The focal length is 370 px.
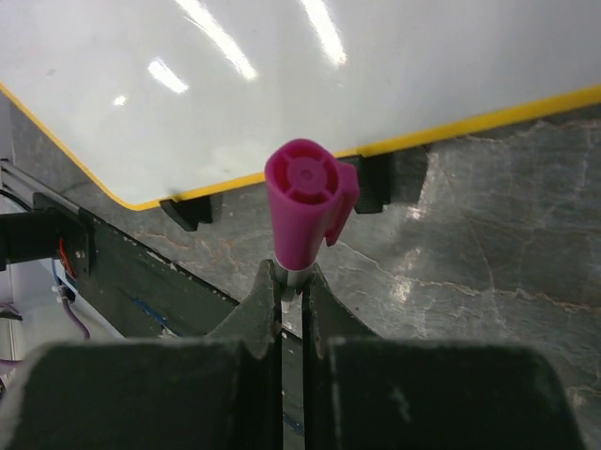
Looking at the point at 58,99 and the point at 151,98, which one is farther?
the point at 58,99

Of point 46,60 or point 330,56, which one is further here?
point 46,60

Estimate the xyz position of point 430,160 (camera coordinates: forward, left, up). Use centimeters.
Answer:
(16.7, -6.0, 3.0)

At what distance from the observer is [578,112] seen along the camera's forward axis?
0.13m

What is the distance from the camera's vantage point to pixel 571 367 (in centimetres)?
14.4

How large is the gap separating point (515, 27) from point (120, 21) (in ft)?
0.51

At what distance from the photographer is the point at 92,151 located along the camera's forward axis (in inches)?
10.40

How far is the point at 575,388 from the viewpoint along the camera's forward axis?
14.4cm

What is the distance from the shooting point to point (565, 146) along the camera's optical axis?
0.13m

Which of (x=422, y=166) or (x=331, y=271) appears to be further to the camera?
(x=331, y=271)

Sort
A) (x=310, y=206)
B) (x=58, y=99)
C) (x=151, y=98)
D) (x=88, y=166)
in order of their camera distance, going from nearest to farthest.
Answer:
(x=310, y=206) < (x=151, y=98) < (x=58, y=99) < (x=88, y=166)

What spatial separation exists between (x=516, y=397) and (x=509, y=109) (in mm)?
116

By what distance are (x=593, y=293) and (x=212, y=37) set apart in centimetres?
17.7

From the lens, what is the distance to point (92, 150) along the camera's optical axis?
26.3 cm

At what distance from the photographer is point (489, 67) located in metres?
0.12

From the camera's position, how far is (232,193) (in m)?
0.26

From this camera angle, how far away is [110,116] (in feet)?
0.72

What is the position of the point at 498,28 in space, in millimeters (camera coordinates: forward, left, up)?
(109, -60, 59)

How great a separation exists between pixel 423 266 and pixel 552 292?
0.172ft

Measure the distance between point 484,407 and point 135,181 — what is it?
0.27 meters

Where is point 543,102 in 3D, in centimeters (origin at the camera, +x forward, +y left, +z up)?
(11.7, -7.9, 4.0)

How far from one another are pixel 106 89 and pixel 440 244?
0.20 metres

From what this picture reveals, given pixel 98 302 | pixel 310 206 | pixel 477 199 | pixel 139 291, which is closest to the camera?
pixel 310 206
